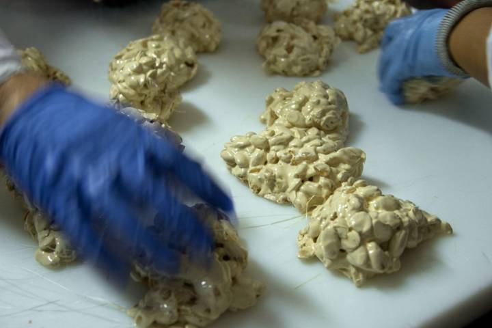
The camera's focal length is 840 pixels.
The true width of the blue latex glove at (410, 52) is ten centimetres.
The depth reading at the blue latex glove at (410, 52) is ninety centimetres.
